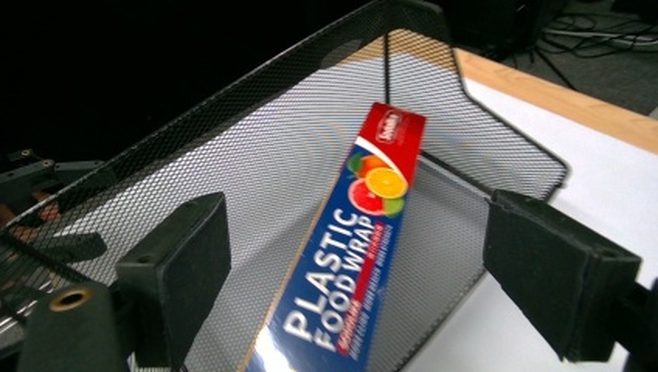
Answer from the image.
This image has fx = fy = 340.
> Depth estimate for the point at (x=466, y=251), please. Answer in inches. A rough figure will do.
Depth: 11 in.
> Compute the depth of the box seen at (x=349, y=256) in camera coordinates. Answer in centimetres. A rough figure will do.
It's 19 cm away.
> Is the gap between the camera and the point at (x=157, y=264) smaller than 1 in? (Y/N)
N
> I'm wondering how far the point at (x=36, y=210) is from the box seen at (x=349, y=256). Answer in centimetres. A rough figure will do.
They're about 17 cm apart.
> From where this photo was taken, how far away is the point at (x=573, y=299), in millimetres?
It's roughly 68 mm from the lens.
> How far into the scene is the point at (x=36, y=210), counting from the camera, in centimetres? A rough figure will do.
Looks like 18 cm.
